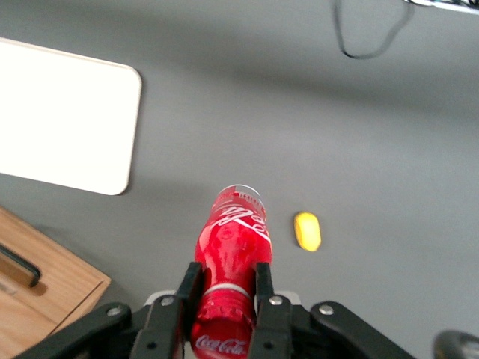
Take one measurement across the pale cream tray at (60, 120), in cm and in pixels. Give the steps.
Physical size ~ 27.3 cm
Edge pixels: (49, 183), (75, 54)
Size in the image = sqrt((75 - 49)**2 + (183 - 54)**2) = 132 px
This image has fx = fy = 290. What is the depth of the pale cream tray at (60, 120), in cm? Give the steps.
Depth = focal length * physical size / size in the image = 290 * 27.3 / 132 = 60.0 cm
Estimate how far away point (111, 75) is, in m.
0.572
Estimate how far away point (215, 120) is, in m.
0.588
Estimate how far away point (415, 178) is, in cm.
60.7
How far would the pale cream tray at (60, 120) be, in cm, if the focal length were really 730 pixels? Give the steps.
Depth = focal length * physical size / size in the image = 730 * 27.3 / 132 = 151.0 cm
